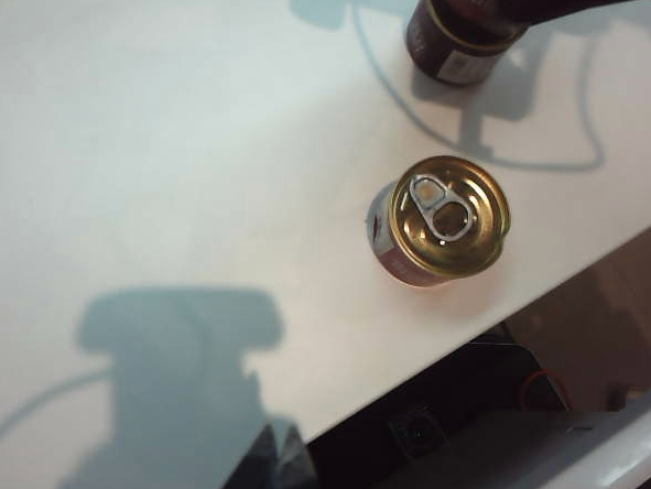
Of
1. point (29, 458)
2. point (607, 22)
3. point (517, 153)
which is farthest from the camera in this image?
point (607, 22)

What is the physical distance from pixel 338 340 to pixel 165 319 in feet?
0.261

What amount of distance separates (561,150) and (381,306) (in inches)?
5.19

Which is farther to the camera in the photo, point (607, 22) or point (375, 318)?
point (607, 22)

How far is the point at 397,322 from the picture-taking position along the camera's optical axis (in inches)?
9.43

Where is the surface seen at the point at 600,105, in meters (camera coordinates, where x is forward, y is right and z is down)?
(0.279, 0.153, -0.078)

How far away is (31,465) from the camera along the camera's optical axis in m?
0.208

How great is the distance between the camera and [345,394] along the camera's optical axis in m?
0.230

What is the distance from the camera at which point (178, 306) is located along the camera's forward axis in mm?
228

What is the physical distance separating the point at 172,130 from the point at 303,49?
8.1cm

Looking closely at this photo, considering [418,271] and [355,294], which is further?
[355,294]

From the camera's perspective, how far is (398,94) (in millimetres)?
265

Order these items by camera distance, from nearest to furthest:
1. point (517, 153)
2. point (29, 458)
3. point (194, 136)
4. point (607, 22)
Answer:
1. point (29, 458)
2. point (194, 136)
3. point (517, 153)
4. point (607, 22)

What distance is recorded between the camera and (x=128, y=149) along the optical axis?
0.240m

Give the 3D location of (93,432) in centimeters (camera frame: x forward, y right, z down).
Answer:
(21.3, -9.8, 8.0)

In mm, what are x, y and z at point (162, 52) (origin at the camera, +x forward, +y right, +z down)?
(253, -82, -96)

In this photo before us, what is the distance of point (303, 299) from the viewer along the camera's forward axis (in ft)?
0.775

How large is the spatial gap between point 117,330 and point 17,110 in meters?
0.115

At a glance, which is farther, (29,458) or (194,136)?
(194,136)

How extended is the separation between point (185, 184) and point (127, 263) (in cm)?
4.6

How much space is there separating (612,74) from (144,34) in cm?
25.6

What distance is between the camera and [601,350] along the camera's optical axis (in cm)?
110.6

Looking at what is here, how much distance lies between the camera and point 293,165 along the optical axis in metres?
0.249
